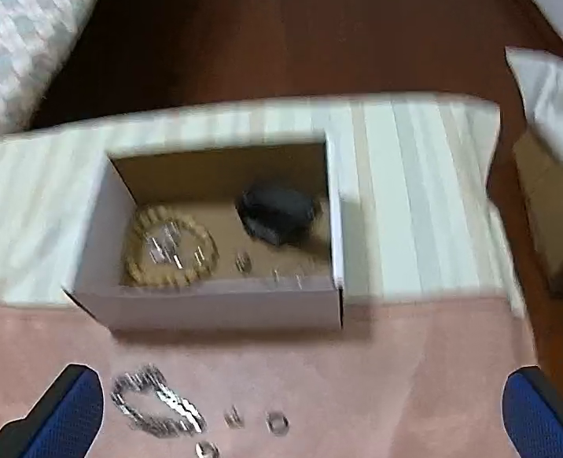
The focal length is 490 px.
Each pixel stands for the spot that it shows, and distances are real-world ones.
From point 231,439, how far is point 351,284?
0.143m

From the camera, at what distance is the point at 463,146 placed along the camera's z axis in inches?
16.64

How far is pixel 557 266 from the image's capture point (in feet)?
2.293

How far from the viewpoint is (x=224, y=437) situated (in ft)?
1.003

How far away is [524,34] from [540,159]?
0.683m

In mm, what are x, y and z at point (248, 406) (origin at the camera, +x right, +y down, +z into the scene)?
(-23, 121, 317)

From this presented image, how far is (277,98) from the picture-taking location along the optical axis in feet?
3.740

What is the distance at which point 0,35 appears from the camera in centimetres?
62.5

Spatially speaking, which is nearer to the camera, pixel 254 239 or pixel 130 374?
pixel 130 374

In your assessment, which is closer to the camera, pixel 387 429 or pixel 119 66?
pixel 387 429

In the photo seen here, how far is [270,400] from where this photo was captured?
31.7cm

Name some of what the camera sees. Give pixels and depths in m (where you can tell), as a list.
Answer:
- silver chain bracelet [152,401]
- tan wooden bead bracelet [170,252]
- pale striped cloth [7,216]: 0.442 m

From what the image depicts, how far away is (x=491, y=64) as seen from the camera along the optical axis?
3.754 feet

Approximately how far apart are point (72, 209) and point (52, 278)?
72 millimetres

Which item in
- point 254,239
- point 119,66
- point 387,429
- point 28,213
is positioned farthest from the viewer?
point 119,66

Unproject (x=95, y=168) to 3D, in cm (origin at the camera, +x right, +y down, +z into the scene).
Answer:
(-18.6, -6.0, 45.8)

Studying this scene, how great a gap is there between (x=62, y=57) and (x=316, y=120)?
0.483 meters

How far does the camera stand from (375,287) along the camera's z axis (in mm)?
354
